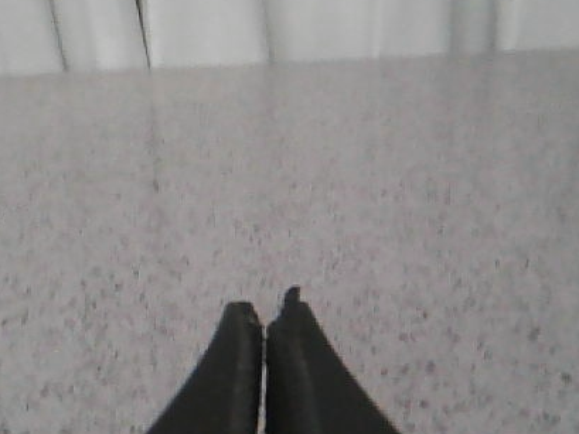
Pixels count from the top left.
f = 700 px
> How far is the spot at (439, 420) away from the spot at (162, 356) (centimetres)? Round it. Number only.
10
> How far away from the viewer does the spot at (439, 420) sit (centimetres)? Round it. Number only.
22
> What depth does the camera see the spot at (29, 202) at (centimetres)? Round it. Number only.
37
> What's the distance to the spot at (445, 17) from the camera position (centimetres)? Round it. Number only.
59
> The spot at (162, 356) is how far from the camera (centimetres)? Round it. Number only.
25
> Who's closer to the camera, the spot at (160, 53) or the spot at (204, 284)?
spot at (204, 284)
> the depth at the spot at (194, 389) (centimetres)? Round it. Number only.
9
